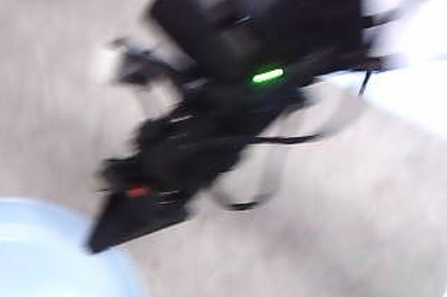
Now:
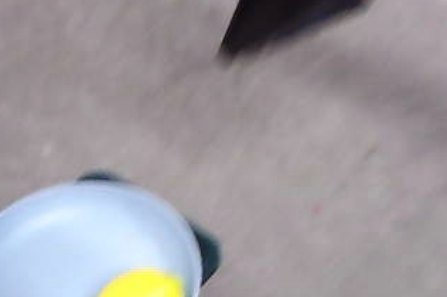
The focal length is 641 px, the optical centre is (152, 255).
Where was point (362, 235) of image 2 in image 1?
[195, 287]
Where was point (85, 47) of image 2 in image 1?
out of view
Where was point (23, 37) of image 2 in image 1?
out of view
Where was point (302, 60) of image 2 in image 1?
hidden
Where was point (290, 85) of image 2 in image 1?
hidden
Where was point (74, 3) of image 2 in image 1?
out of view
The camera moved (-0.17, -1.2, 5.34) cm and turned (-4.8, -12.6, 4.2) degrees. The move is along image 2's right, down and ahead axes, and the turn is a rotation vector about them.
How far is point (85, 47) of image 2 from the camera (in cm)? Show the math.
Match in image 1: out of view, so can't triangulate
Estimated depth ≈ 76.1 cm
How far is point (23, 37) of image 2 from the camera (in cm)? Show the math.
Match in image 1: out of view, so can't triangulate
Estimated depth ≈ 78.0 cm
